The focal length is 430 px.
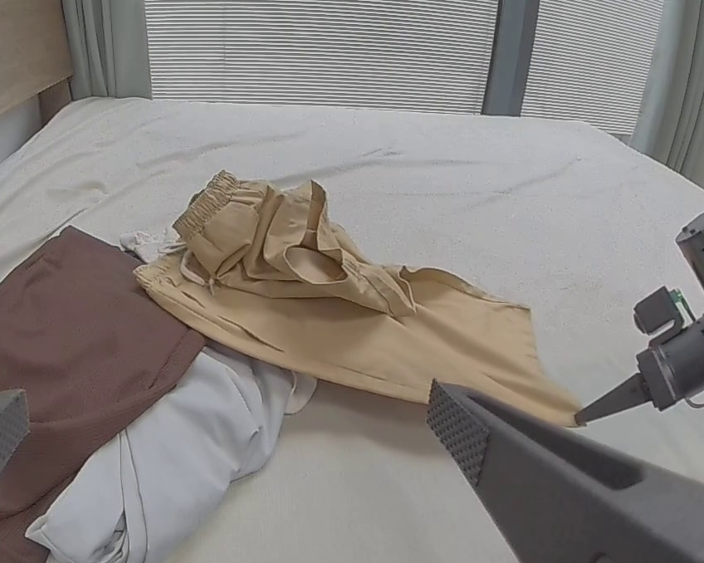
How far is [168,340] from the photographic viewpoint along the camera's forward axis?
0.386 m

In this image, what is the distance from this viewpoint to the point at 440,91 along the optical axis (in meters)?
1.588

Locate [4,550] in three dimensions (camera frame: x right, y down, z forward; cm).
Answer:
(-20.8, 19.8, 21.0)

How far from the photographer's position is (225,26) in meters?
1.228

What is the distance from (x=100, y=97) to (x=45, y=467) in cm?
128.4

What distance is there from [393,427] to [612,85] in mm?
1890

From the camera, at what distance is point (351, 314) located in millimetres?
481

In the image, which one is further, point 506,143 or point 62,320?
point 506,143

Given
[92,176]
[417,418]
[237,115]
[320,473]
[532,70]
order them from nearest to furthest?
1. [320,473]
2. [417,418]
3. [92,176]
4. [237,115]
5. [532,70]

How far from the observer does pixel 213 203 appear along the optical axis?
0.483 metres

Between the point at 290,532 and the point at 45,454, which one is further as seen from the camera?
the point at 290,532

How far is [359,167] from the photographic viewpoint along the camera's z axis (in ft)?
3.038

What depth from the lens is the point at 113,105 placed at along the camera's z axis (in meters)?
1.077

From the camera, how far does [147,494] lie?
270 millimetres

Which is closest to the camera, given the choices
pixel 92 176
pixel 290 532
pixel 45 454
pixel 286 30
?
pixel 45 454

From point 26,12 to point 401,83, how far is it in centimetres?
128.7

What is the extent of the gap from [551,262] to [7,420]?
756mm

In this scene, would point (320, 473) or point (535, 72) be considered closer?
point (320, 473)

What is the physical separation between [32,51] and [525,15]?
5.372 ft

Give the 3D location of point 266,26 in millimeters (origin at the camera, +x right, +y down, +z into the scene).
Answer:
(-254, -855, 1271)

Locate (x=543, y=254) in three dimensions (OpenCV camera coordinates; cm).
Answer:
(32.3, -3.5, 73.2)

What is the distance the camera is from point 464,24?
4.813ft

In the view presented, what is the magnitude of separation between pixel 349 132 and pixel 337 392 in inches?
33.20
